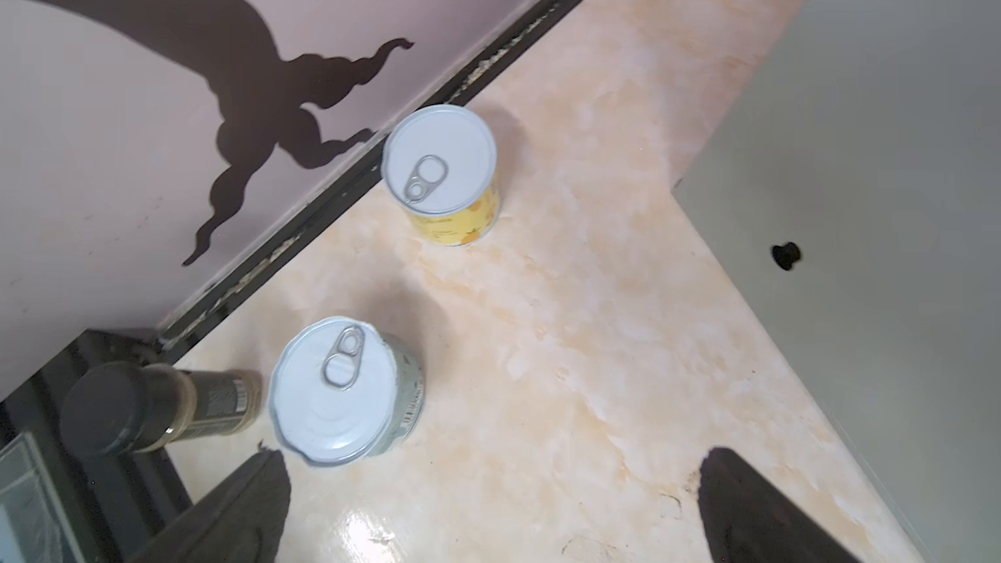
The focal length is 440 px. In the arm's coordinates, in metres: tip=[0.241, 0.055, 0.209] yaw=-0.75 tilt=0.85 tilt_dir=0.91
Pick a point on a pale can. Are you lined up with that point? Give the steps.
Pale can: pixel (342, 391)
Where the gripper would land if it went straight down: (514, 436)
Offset right in the picture ≈ -0.092 m
Offset up in the picture ≈ 0.024 m
Picture right, in the arm's axes = (cos(yaw), sin(yaw)) = (cos(-0.75), sin(-0.75)) = (0.732, -0.682)
Picture up, in the arm's axes = (-sin(yaw), cos(yaw)) = (0.682, 0.732)
Move = offset right × picture right + offset up × picture up = -0.092 × (0.732, -0.682) + 0.024 × (0.682, 0.732) = (-0.051, 0.080) m
Target = tip + move = (0.241, 0.055) + (-0.051, 0.080) = (0.190, 0.135) m
Distance to move = √((-0.051)² + 0.080²) = 0.095 m
Lined up (within 0.02 m)? 0.095 ≥ 0.02, so no
